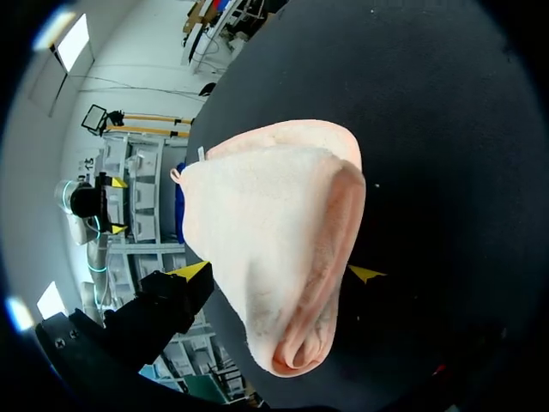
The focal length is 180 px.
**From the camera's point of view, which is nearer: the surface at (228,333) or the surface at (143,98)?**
The surface at (228,333) is nearer the lens.

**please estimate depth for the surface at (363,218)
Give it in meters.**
It's 0.095 meters away.

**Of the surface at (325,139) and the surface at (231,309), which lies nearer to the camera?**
The surface at (325,139) is closer.

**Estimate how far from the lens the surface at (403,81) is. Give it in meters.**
It's 0.064 meters away.

